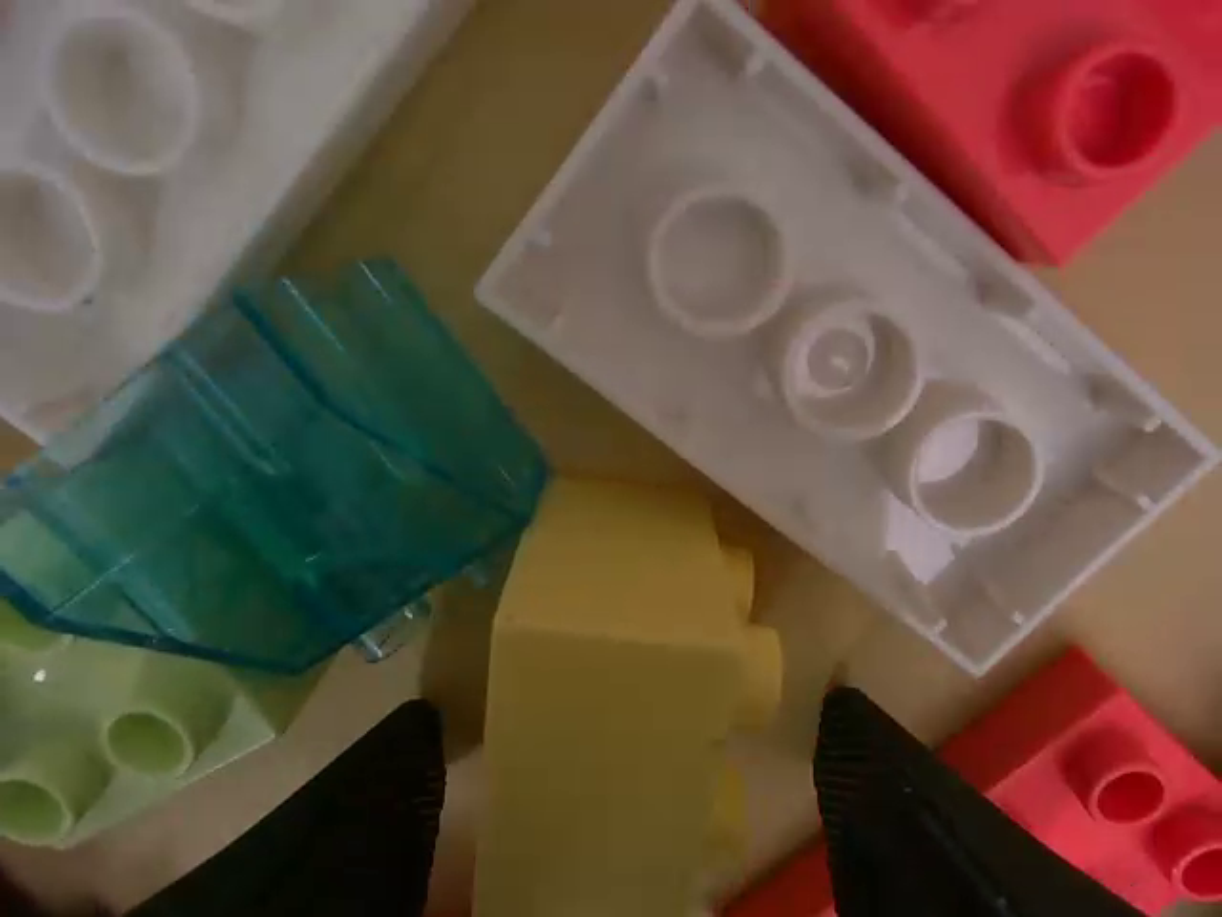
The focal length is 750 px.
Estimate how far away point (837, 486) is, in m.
0.07
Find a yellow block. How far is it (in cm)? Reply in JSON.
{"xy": [631, 663], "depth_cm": 5.7}
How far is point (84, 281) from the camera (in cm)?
6.9
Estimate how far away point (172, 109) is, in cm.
6.6
